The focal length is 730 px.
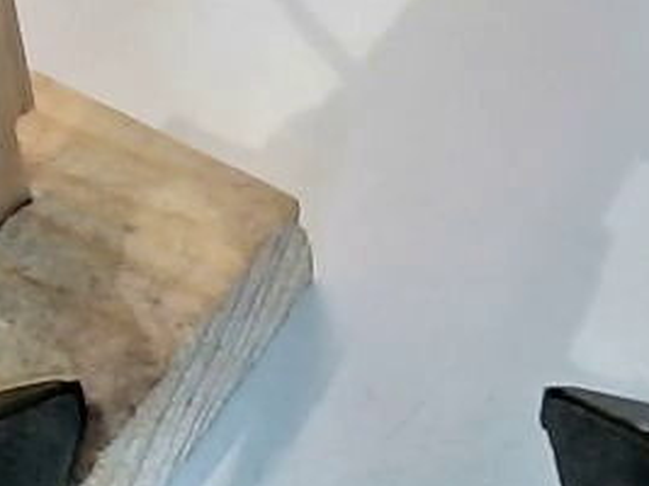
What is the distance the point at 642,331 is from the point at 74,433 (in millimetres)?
102

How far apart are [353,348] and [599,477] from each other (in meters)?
0.06

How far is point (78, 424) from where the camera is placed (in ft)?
0.31

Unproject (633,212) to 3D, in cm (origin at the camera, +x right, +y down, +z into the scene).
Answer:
(6.1, -0.5, 15.0)

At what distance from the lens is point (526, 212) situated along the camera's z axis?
151 millimetres

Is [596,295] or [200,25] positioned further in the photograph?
[200,25]

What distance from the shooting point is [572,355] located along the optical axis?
0.13 metres

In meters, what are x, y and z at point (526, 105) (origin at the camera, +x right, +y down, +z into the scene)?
(0.043, -0.029, 0.166)

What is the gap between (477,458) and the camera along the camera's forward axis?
0.402 ft

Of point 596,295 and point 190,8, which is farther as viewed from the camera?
point 190,8

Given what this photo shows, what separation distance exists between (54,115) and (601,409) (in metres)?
0.10

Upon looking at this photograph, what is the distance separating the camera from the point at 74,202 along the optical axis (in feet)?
0.38

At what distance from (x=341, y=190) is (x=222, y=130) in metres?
0.03

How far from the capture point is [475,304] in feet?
0.46

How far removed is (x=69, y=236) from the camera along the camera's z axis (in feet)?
0.37

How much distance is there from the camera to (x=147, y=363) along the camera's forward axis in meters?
0.10

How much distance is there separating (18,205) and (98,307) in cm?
2.2

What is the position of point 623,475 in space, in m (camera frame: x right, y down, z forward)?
(0.032, 0.025, 0.076)

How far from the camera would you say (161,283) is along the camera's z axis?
0.11 meters
